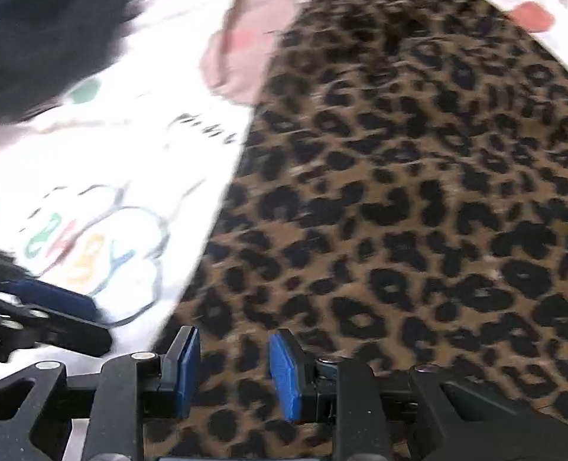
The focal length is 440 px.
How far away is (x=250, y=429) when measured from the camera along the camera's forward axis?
0.185m

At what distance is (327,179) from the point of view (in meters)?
0.258

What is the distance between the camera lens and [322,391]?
0.286ft

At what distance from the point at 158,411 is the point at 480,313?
7.11 inches

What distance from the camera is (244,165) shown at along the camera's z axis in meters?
0.285

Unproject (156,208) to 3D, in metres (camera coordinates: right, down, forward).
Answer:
(-0.094, -0.016, 0.317)

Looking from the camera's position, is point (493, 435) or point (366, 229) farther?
point (366, 229)

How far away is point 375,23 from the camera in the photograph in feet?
1.060

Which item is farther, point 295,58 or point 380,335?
point 295,58

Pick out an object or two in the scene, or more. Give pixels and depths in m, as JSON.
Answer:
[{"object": "leopard-print garment", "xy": [454, 199], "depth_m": 0.239}]

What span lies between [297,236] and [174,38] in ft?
1.067

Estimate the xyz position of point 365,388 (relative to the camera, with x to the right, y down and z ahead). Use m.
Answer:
(0.016, 0.031, 0.081)

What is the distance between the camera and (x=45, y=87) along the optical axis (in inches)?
17.92

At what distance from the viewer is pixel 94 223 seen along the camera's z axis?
32.9 cm

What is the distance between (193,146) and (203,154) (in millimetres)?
15

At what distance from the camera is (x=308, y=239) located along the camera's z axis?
0.245 meters

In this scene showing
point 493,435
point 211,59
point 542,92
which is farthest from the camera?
point 211,59

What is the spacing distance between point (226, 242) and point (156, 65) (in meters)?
0.269
